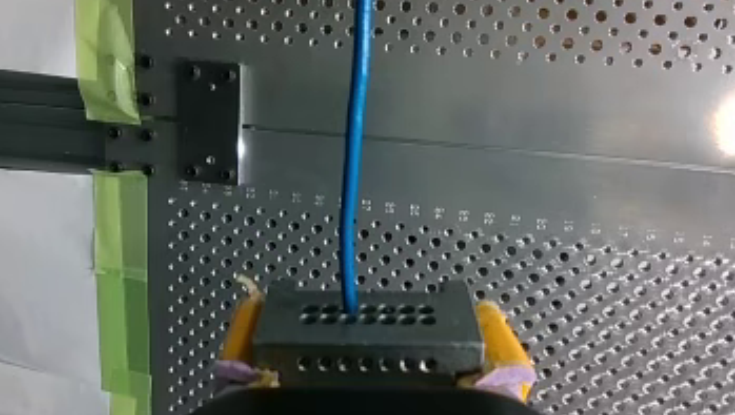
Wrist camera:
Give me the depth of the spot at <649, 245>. 48.6 cm, roughly.
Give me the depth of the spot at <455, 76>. 48.5 cm, roughly.
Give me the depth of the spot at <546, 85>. 47.5 cm, roughly.
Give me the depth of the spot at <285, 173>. 52.6 cm, roughly.
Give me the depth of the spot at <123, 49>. 52.3 cm, roughly.
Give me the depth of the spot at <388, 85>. 49.5 cm, roughly.
